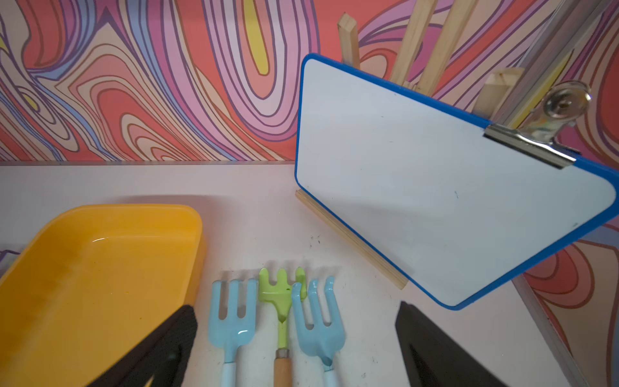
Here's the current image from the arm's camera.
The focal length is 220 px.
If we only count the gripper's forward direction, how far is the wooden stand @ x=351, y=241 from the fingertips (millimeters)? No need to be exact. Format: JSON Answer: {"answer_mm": 210}
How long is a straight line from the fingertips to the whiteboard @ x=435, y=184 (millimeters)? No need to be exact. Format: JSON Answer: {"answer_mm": 194}
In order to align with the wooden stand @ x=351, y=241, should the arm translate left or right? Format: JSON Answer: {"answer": "right"}
